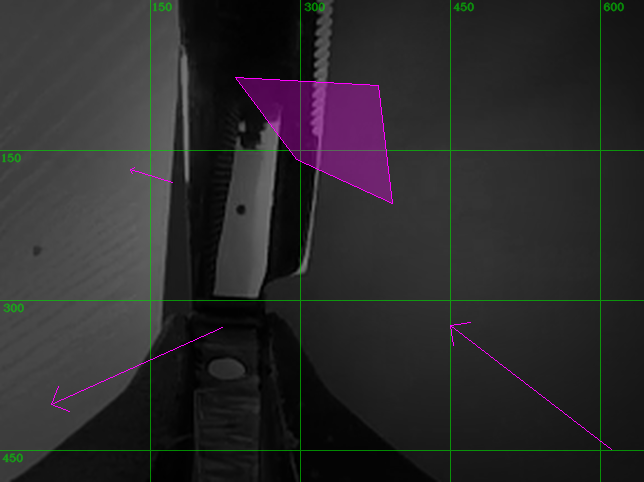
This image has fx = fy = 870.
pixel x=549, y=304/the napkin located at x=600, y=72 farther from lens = pixel x=549, y=304
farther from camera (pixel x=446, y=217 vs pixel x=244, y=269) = pixel x=446, y=217
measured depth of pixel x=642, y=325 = 19 cm
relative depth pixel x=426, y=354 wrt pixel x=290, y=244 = 9 cm
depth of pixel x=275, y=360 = 10 cm
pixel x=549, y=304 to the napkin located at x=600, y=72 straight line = 6 cm
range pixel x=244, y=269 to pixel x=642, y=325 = 11 cm
